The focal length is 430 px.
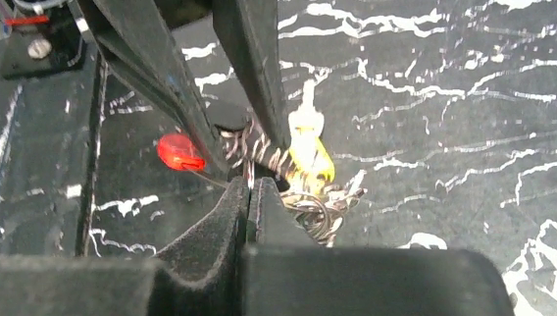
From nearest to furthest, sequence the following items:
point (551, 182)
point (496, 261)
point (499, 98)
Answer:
point (496, 261), point (551, 182), point (499, 98)

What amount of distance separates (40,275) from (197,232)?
0.063 meters

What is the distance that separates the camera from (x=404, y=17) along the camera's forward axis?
1.139 feet

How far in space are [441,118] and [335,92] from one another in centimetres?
7.6

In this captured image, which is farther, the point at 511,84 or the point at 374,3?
the point at 374,3

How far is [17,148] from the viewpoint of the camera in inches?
12.33

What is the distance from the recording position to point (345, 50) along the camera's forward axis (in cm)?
33.3

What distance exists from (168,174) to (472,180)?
199mm

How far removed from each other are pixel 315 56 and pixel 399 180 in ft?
0.398

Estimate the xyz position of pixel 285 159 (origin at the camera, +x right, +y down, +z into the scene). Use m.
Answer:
(0.003, 0.000, 0.180)

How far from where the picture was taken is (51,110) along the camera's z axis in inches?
12.99

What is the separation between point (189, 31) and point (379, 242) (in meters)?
0.234

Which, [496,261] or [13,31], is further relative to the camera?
[13,31]

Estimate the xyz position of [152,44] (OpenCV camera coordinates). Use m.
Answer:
(-0.043, -0.039, 0.144)

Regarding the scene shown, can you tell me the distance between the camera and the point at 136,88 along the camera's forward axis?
19.3 cm

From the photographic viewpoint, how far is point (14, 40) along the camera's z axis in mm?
365

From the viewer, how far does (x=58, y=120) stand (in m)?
0.324

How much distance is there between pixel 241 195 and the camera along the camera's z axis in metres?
0.122

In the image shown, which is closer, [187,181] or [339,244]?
[339,244]

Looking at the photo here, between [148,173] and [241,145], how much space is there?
14.0 cm

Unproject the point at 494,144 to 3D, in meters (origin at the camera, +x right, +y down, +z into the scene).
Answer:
(0.143, -0.009, 0.281)

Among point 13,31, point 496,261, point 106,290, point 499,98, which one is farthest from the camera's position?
point 13,31

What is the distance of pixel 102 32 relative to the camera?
166mm
